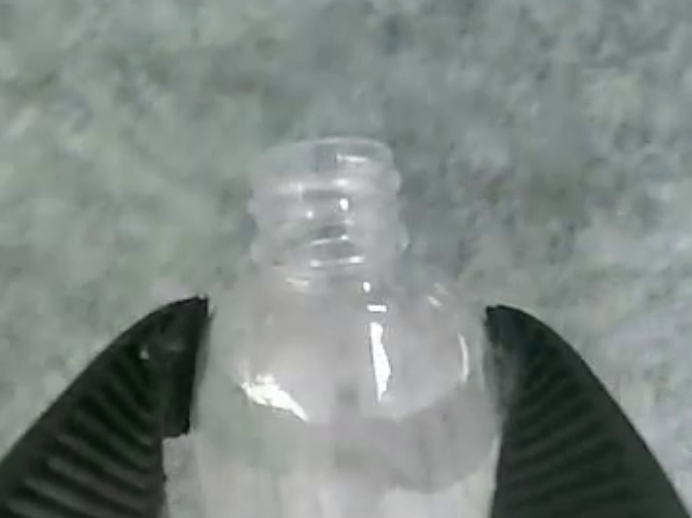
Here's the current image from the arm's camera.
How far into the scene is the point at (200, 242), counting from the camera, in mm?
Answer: It's about 138 mm away.
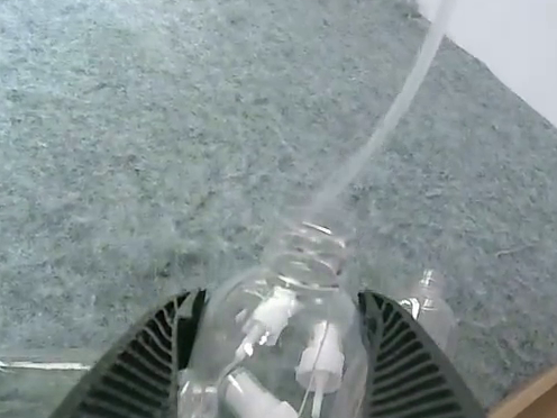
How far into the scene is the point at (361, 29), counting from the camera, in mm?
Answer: It's about 444 mm away.
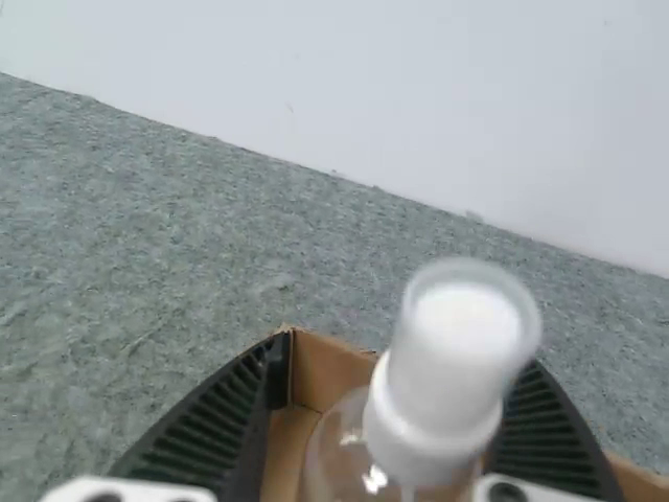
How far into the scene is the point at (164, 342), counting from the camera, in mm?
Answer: It's about 223 mm away.
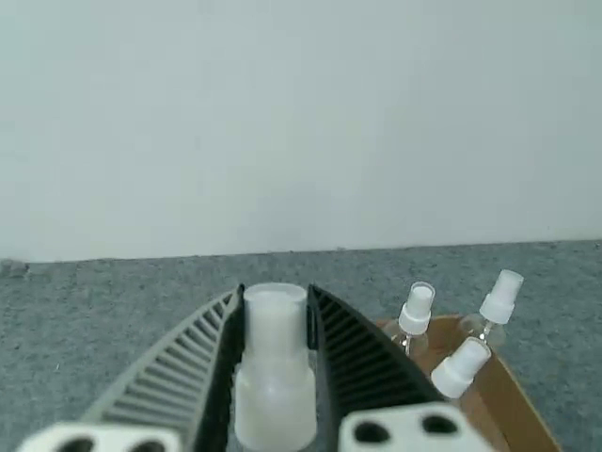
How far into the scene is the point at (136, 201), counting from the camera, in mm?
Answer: It's about 544 mm away.
